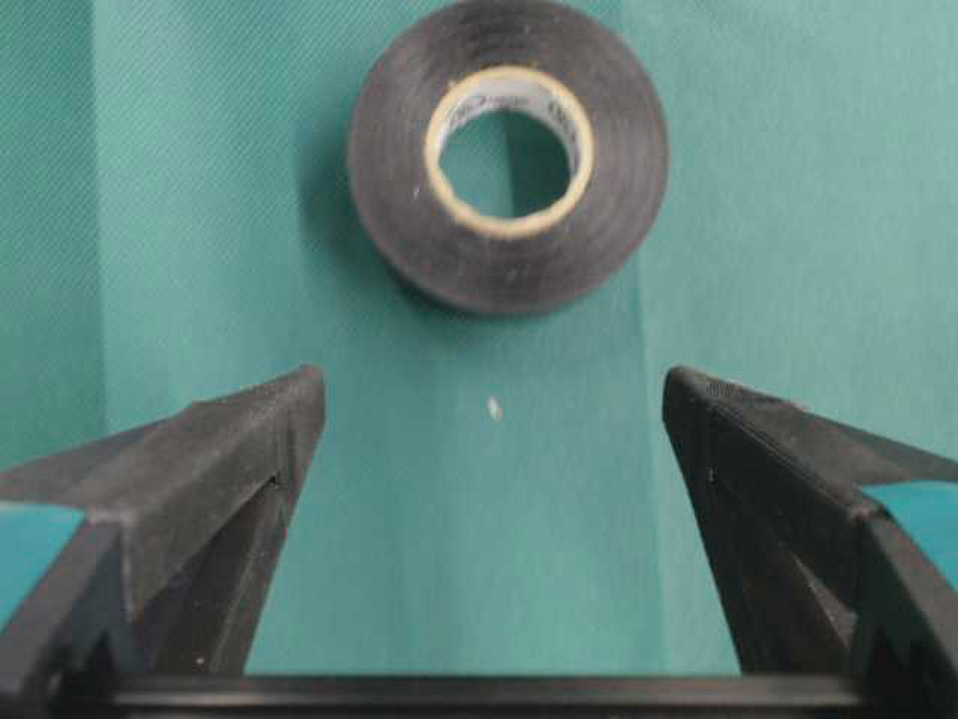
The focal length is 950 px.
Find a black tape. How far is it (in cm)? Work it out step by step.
Pixel: (473, 270)
Endpoints: (349, 156), (668, 156)
Span in the image = 668 - 349 = 319 px
Physical span ≈ 7.0 cm
Distance = focal length × physical span / span in the image = 950 × 7.0 / 319 = 20.8 cm
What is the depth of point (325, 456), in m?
0.217
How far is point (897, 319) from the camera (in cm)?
22.4
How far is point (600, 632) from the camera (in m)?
0.214
